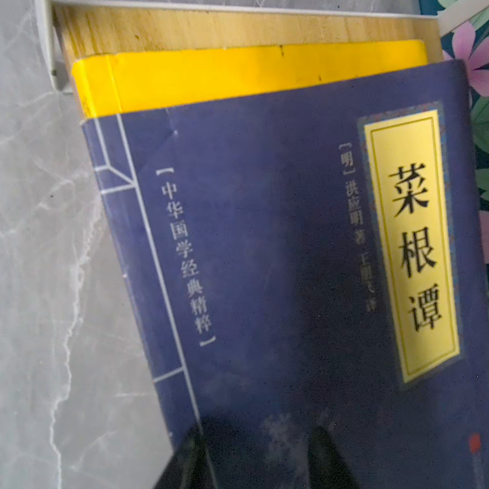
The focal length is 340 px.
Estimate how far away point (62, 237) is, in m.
0.134
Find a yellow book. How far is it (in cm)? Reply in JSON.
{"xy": [151, 79], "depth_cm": 10.2}
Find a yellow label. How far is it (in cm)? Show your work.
Location: (405, 138)
Edges: (400, 117), (435, 367)
Span in the image = √((435 - 400)² + (367 - 117)²) = 252 px
Physical span ≈ 9.2 cm
Distance = focal length · physical span / span in the image = 340 · 9.2 / 252 = 12.4 cm
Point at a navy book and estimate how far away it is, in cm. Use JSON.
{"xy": [293, 205], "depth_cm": 10.8}
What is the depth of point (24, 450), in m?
0.127
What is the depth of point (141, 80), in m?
0.101
